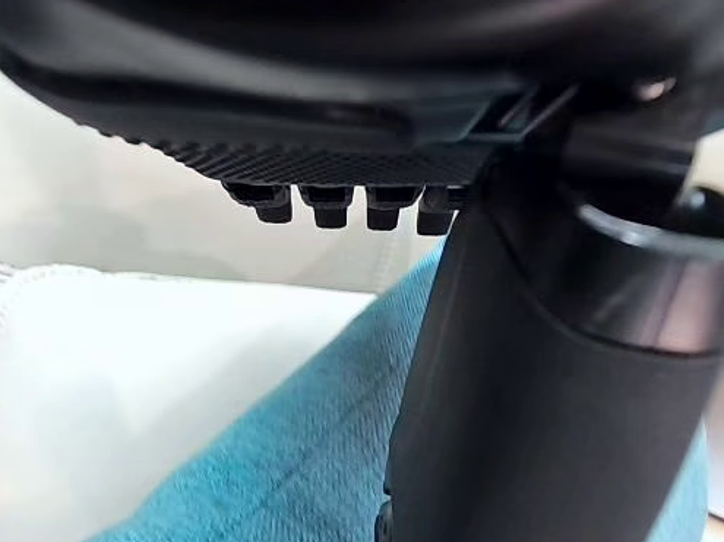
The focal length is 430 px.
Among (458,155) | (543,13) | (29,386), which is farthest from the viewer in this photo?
(29,386)

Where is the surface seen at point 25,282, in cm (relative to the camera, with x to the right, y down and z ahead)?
(-15.9, 0.6, 20.8)

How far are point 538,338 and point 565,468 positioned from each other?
15 mm

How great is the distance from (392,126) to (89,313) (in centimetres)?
20.2

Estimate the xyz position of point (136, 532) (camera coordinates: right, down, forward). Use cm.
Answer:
(-5.2, 6.0, 9.9)

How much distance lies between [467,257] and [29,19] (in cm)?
5.4

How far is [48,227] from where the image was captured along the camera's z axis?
0.759 ft

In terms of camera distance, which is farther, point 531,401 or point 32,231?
point 32,231

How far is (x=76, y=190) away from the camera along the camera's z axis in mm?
234

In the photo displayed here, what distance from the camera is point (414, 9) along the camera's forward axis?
0.135ft

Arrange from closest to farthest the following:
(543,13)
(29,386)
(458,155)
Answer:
(543,13) → (458,155) → (29,386)

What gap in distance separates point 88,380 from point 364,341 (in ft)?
0.43

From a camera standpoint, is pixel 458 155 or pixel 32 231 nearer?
pixel 458 155

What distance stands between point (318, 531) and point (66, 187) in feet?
0.72

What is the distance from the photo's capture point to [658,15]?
0.130ft

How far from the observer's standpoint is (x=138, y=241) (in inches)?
10.01

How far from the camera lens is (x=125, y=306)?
8.28 inches

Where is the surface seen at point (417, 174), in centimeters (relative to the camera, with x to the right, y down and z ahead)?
(0.9, -1.6, 7.3)

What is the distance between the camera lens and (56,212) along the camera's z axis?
0.23 metres

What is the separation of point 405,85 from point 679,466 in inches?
2.01

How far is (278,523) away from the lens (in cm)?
10.3

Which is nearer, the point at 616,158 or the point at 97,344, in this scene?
the point at 616,158

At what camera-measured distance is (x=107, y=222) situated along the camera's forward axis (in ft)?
0.80
